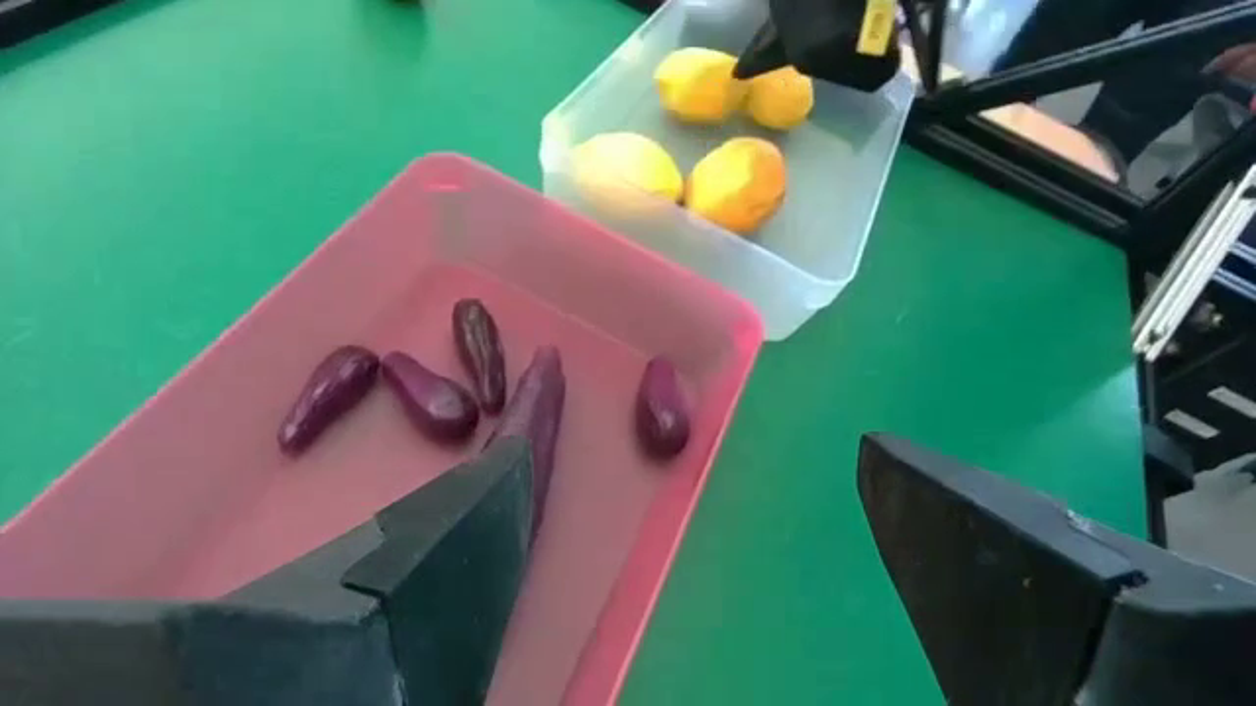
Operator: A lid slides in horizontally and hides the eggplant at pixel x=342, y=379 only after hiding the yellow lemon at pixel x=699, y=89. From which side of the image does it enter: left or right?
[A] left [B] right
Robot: [B]
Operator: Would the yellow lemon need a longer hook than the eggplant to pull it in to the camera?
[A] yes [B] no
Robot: [A]
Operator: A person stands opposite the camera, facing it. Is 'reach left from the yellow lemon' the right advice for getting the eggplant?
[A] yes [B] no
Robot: [B]
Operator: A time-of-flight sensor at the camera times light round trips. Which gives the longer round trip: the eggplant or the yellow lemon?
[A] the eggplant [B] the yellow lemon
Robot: [B]
